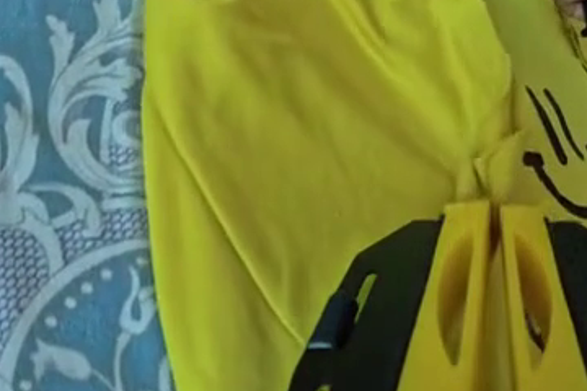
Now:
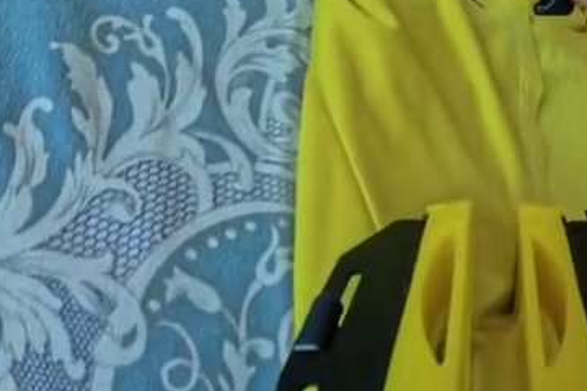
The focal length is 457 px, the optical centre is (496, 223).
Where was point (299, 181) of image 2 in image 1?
[149, 209]
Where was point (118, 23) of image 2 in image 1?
out of view
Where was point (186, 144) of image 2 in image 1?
[26, 203]
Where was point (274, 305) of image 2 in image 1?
[147, 354]
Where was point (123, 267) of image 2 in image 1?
out of view
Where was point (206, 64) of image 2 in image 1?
[36, 107]
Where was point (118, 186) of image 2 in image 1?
out of view
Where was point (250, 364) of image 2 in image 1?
out of view
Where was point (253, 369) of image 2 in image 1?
out of view
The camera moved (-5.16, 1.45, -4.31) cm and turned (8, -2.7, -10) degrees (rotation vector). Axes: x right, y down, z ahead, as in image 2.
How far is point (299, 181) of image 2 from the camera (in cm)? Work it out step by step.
Match in image 1: (149, 209)
Lens distortion: too large to triangulate
Estimated depth ≈ 24.4 cm
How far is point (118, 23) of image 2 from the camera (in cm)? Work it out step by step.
Match in image 1: out of view, so can't triangulate
Estimated depth ≈ 18.0 cm
